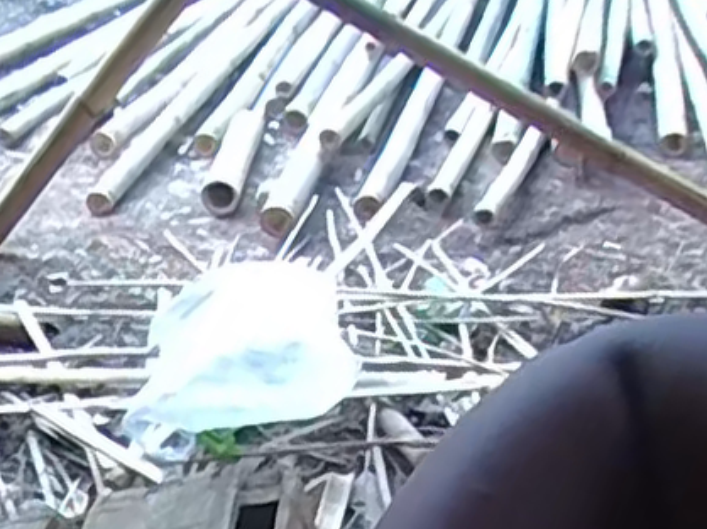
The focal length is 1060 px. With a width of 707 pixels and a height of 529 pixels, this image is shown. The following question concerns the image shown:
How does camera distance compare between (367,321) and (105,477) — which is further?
(367,321)

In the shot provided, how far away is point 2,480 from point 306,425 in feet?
1.29

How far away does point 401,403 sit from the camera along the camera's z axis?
53.82 inches

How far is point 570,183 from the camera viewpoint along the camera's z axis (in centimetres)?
199.1

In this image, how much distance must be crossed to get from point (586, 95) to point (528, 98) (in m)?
0.92

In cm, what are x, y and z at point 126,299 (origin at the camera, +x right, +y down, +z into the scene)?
(-37.3, 5.8, 172.7)

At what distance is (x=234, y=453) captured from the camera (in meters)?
1.28

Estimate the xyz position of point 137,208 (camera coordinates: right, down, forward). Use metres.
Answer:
(-0.436, -0.113, 2.138)

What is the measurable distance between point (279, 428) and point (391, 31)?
0.61m

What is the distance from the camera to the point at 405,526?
0.30 metres

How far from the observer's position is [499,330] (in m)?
1.57

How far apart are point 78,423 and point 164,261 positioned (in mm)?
525

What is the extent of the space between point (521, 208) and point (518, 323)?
17.67 inches

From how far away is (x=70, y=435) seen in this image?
4.456ft

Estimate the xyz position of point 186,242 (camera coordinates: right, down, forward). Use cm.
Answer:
(-30.5, -4.0, 193.4)

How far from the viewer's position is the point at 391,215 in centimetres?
195.5

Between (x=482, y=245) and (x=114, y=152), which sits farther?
(x=114, y=152)

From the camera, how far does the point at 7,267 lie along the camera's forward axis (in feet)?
6.14

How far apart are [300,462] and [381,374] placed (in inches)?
6.02

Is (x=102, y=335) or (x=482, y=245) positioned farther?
(x=482, y=245)

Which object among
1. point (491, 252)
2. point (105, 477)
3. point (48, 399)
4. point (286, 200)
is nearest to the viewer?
point (105, 477)

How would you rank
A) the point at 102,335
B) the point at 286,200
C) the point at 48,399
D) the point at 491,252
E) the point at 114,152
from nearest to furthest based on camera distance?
the point at 48,399 → the point at 102,335 → the point at 491,252 → the point at 286,200 → the point at 114,152

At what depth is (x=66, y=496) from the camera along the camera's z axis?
128.9cm
